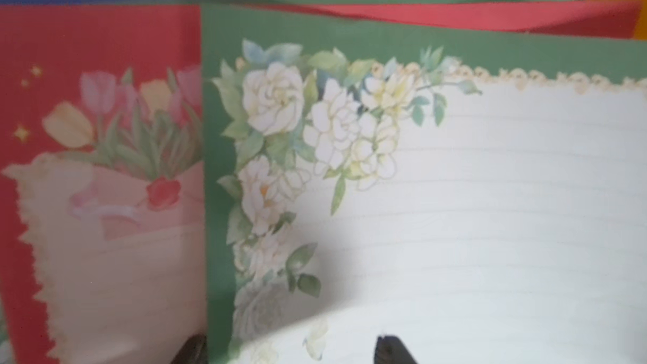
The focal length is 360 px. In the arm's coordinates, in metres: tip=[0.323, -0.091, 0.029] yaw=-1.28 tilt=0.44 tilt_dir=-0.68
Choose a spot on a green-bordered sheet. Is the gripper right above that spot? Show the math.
Green-bordered sheet: pixel (520, 237)
Going straight down, the gripper lands at: (280, 329)
Gap right in the image ≈ 0.070 m
Gap up in the image ≈ 0.022 m
Image right, in the arm's axes = (cos(yaw), sin(yaw)) = (cos(-1.28), sin(-1.28)) = (0.287, -0.958)
Image up, in the arm's axes = (-sin(yaw), cos(yaw)) = (0.958, 0.287)
Move = gap right * image right + gap up * image up = 0.070 * (0.287, -0.958) + 0.022 * (0.958, 0.287) = (0.041, -0.061) m
New position = tip + move = (0.323, -0.091) + (0.041, -0.061) = (0.364, -0.152) m
Length of the move = sqrt(0.041^2 + (-0.061)^2) = 0.073 m
Lined up (within 0.02 m)? 0.073 >= 0.02, so no
